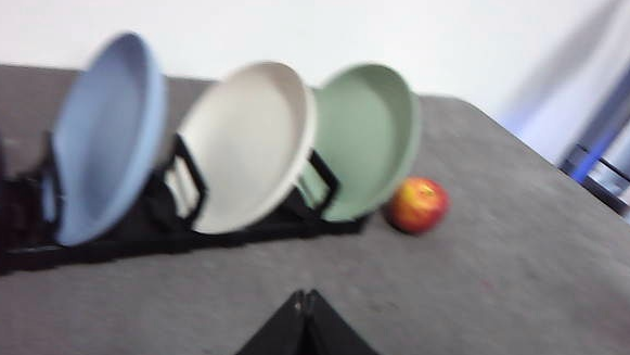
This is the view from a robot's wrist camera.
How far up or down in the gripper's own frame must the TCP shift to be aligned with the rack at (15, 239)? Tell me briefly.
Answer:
Shift 4.2 inches down.
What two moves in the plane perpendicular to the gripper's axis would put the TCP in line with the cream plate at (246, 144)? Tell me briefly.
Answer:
Move the gripper 2.5 inches left and 2.1 inches down.
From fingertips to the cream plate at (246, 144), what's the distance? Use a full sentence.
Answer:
The cream plate at (246, 144) is located 16.6 inches from the end effector's fingertips.
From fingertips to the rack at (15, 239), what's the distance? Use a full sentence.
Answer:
The rack at (15, 239) is located 15.4 inches from the end effector's fingertips.
